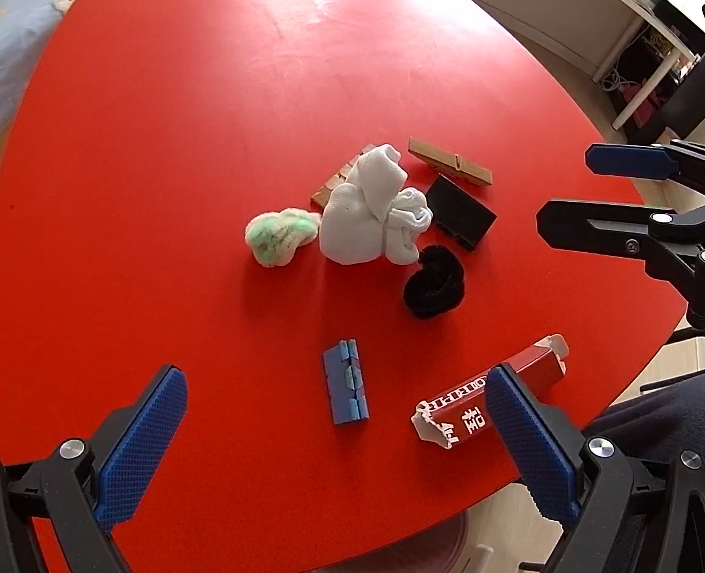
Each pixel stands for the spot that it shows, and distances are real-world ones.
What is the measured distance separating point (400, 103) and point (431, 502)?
0.812ft

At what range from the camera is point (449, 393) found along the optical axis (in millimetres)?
158

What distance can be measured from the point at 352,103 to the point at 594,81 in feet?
7.123

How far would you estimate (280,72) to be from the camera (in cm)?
23.0

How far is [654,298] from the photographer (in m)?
0.228

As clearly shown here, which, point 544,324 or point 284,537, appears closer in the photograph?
point 284,537

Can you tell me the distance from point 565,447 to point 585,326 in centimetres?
16.0

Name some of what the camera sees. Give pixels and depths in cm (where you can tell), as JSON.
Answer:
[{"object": "segmented wooden strip", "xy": [332, 179]}, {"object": "crumpled white cloth", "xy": [372, 216], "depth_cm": 15.3}, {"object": "dark trousers", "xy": [681, 420]}, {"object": "red table", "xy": [242, 61], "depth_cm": 22.9}, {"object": "black block", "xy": [460, 213], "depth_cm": 19.3}, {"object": "pink bin", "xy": [392, 563], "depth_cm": 41.7}]

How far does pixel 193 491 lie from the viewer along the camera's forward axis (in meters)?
0.123

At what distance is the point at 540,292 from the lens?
0.655ft

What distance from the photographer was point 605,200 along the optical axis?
25.8cm

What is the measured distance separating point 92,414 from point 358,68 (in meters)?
0.283

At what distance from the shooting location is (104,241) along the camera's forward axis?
154mm

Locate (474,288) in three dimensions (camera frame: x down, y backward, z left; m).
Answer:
(0.001, -0.190, -0.065)

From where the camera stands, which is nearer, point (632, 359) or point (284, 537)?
point (284, 537)

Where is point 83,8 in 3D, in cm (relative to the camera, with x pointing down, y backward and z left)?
(-30.8, -23.8, 29.8)

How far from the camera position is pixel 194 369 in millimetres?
143

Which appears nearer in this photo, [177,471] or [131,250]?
[177,471]
